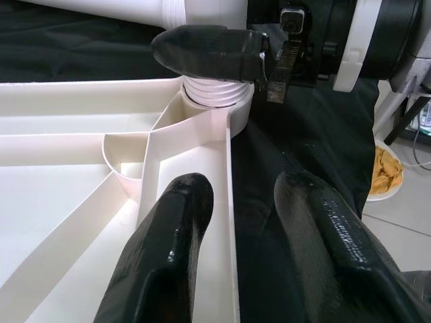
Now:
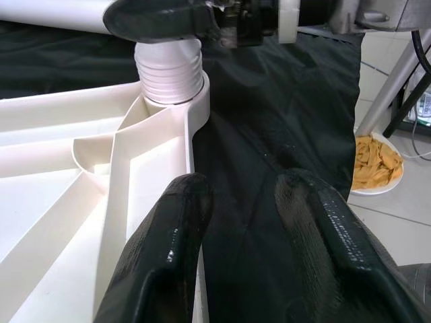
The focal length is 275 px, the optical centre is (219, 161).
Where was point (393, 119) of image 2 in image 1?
[396, 127]
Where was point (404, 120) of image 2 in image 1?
[406, 128]
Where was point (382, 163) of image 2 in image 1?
[382, 170]
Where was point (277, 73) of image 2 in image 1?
hidden
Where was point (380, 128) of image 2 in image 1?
[381, 136]
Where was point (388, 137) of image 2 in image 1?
[389, 145]
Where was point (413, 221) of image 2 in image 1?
[411, 229]
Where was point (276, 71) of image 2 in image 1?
hidden
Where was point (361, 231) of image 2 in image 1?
on the gripper
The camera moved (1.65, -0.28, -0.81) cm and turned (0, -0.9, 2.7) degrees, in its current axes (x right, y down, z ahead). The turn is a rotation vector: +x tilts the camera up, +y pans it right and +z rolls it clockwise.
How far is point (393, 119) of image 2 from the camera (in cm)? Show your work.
Match in image 1: (396, 127)
Lens distortion: small
With the camera's turn undone = (396, 127) rotated by (0, 0.9, -2.7) degrees = (400, 118)
Disparity in x = 400 − 393 = 7 px, too small to triangulate
Depth by eye ≈ 92.9 cm
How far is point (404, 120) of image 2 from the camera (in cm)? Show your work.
Match in image 1: (406, 128)
Lens distortion: small
With the camera's turn undone = (406, 128) rotated by (0, 0.9, -2.7) degrees = (411, 119)
Disparity in x = 411 − 404 = 7 px, too small to triangulate
Depth by eye ≈ 93.4 cm
